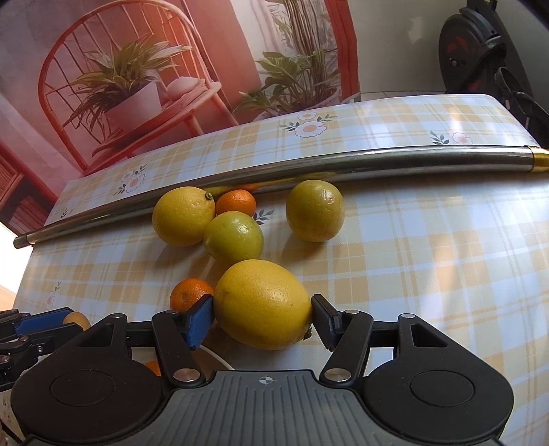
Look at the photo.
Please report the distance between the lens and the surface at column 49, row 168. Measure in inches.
about 17.7 in
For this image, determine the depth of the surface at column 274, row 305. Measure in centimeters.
about 11.7 cm
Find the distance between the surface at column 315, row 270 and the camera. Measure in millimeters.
about 192 mm
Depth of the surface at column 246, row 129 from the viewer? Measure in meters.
about 0.341 m
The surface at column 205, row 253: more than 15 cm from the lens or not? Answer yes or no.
yes
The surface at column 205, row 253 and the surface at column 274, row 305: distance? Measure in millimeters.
about 131 mm
